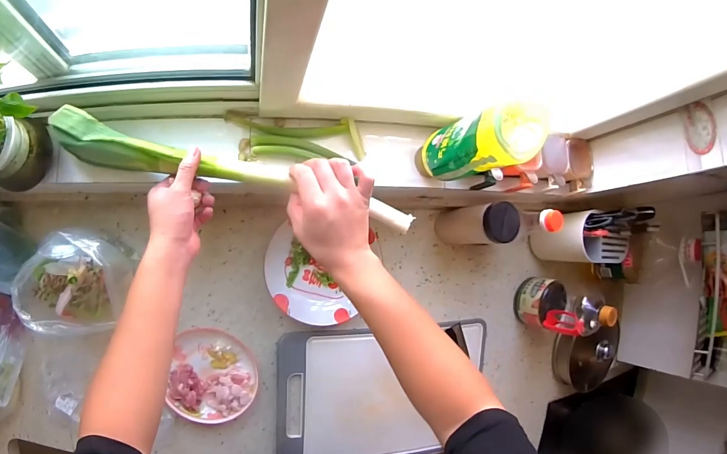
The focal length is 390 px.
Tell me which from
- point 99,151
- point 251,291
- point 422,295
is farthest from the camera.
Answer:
point 422,295

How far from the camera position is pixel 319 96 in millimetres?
491

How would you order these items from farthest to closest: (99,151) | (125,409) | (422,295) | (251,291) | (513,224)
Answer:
(422,295)
(251,291)
(513,224)
(99,151)
(125,409)

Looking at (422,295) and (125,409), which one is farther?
(422,295)

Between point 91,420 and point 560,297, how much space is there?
812 mm

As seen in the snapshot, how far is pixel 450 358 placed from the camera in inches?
16.52

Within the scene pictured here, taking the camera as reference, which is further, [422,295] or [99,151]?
[422,295]

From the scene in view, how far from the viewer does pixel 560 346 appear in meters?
0.810

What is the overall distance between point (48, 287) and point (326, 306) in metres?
0.466

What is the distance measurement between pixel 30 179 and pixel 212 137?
0.907 ft

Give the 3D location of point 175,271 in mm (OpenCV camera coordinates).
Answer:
(-210, 53, 398)

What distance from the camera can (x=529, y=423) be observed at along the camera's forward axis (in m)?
0.807

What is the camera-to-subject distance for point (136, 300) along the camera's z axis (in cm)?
36.1

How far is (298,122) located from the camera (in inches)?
21.34

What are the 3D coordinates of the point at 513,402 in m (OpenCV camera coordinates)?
(0.380, 0.406, 0.811)

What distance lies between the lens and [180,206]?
409 millimetres

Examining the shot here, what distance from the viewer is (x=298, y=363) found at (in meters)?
0.658

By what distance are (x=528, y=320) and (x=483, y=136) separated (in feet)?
1.723

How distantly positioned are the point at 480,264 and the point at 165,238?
61.8 cm

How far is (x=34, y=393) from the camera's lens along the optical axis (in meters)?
0.501

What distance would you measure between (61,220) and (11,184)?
0.228m

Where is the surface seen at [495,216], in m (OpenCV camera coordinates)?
(0.208, -0.015, 0.580)
